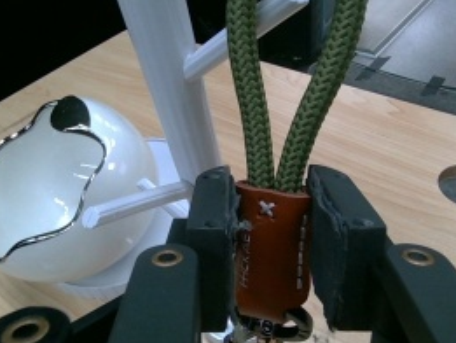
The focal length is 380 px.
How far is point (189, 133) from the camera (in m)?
0.139
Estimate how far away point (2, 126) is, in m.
0.477
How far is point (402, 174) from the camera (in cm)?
33.0
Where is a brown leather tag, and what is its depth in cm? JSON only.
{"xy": [271, 259], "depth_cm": 9.4}
